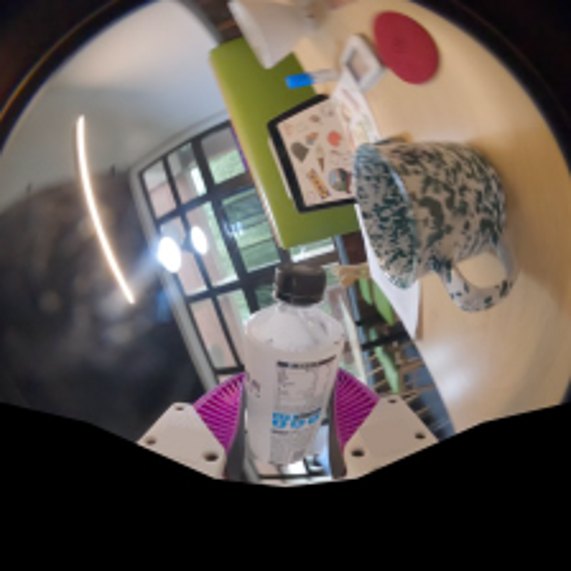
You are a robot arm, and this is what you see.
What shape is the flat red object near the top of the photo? Round, like a disc.
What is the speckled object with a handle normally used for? It is normally used for holding drinks such as coffee or tea.
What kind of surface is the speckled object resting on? It is resting on a pale, wood-coloured tabletop.
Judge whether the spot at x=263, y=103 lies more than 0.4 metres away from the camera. yes
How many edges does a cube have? A cube has twelve edges.
